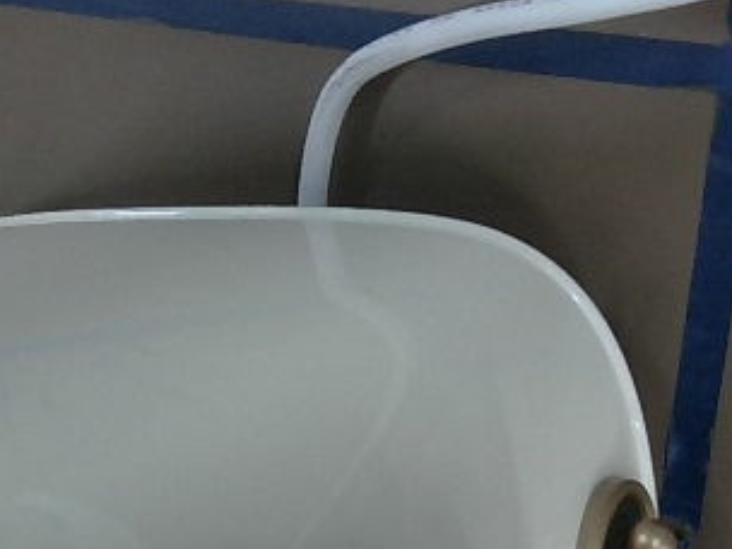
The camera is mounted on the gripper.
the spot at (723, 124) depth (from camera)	223 millimeters.
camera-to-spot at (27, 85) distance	326 millimeters.
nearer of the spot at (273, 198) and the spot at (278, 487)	The spot at (278, 487).
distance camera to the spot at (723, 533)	245 millimeters.
